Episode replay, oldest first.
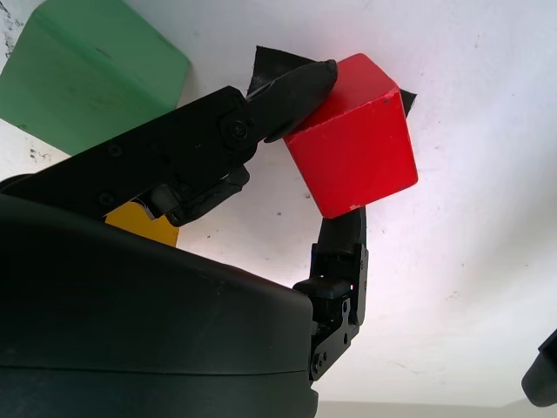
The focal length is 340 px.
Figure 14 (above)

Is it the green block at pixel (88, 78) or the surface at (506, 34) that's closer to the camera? The green block at pixel (88, 78)
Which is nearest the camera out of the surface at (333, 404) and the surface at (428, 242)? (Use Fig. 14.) The surface at (428, 242)
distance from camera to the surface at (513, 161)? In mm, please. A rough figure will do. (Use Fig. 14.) About 215 millimetres
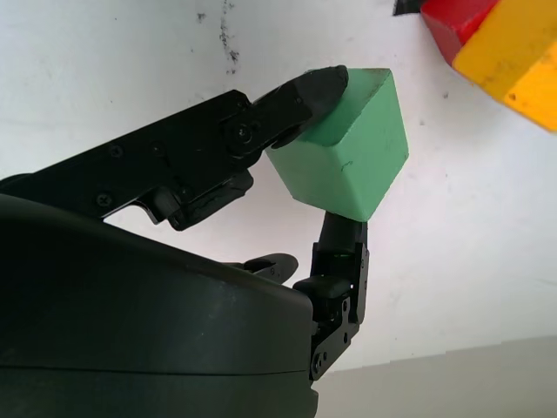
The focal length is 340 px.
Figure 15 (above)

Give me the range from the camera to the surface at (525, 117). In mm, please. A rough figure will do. About 163 millimetres
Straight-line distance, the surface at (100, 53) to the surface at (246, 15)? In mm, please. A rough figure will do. About 92 millimetres
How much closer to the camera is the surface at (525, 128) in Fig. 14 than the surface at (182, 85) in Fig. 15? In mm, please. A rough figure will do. 31 millimetres
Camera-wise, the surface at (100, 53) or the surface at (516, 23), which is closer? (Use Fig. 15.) The surface at (516, 23)
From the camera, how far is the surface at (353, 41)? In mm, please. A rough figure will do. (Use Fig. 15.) About 222 millimetres
